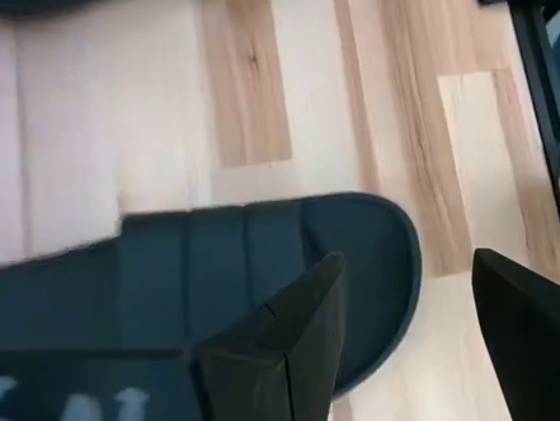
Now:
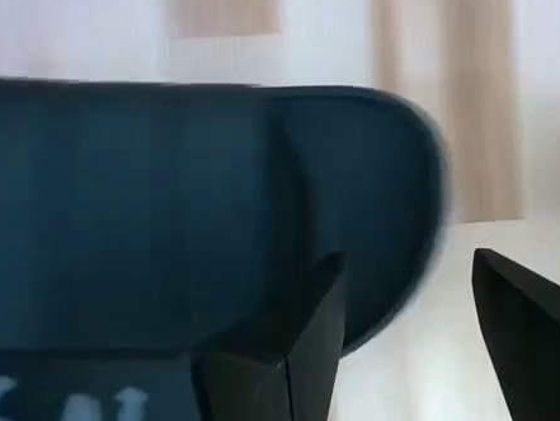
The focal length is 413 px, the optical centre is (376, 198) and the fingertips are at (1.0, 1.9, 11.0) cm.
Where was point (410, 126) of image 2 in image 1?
[390, 212]
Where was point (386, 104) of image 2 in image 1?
[371, 201]
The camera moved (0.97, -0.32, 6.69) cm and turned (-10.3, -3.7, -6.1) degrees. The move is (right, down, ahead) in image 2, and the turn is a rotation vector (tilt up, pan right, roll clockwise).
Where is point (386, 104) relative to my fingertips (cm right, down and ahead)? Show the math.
Same point in image 1: (371, 201)
Lens distortion: small
Without the rotation = (371, 201) rotated by (10.3, 3.7, 6.1) degrees = (402, 127)
Shift in y = 127 - 104 = 23 px
Pixels from centre = 127 - 198 = -71 px
Depth = (focal length × move down - pixels from centre × move ahead) / shift = (413 × (-0.32) - (-71) × 6.69) / 23 = (-132.16 - (-474.99)) / 23 = 342.83 / 23 = 14.9 cm
Right of the camera = (x - centre x) × depth / focal length = (386 - 376) × 14.9 / 413 = 0.4 cm
Down from the camera = (y - centre y) × depth / focal length = (104 - 198) × 14.9 / 413 = -3.4 cm
From the fingertips = (right, down, depth) - fingertips = (0.4, -3.4, 14.9) - (1.0, 1.9, 11.0) = (-0.6, -5.3, 3.9) cm
Between the fingers? no
